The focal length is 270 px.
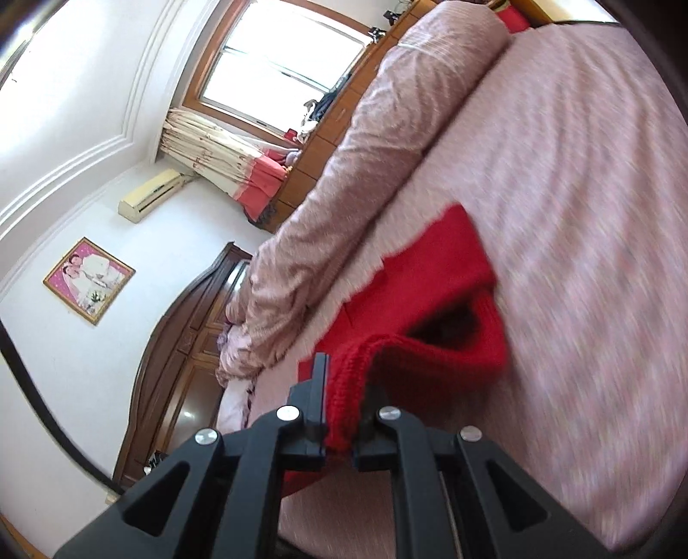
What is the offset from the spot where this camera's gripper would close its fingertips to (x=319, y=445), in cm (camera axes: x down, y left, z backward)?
(0.9, 0.5, 5.9)

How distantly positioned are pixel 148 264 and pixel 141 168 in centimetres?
149.9

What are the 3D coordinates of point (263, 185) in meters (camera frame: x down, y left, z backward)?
(-1.086, 0.682, -2.409)

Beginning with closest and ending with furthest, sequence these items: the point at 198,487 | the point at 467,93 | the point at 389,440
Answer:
1. the point at 198,487
2. the point at 389,440
3. the point at 467,93

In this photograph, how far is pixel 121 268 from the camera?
5.057 ft

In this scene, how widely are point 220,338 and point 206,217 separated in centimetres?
140.2

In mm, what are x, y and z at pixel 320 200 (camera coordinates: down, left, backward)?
(-219, 28, -588)

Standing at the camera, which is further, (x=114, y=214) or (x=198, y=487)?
(x=114, y=214)

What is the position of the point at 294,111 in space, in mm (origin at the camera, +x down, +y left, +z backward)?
(-1871, 383, -2200)

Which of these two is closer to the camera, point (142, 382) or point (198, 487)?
point (198, 487)

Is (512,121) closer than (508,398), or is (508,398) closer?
(508,398)

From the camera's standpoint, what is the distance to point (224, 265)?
2096 mm

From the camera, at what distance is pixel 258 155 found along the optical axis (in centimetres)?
221.5

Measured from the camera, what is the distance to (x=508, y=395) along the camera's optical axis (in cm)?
16.2

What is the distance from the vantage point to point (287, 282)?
2.323ft

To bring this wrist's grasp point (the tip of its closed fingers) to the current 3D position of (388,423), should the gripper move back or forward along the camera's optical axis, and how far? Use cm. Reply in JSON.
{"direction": "back", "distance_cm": 5.5}

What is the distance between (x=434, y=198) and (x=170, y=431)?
157.5 cm

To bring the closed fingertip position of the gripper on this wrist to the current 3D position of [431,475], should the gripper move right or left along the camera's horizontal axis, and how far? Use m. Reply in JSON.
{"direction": "right", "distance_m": 0.024}

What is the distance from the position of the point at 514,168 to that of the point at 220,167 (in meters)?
2.83

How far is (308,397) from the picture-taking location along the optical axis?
0.295ft

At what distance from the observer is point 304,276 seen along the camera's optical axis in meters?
0.67

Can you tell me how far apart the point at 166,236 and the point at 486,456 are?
8.109 feet

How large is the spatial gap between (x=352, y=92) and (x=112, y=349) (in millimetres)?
2547

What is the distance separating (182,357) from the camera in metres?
1.46

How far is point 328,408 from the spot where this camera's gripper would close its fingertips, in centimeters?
4.7

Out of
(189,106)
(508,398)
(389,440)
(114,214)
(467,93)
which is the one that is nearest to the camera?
(389,440)

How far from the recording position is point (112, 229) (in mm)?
1635
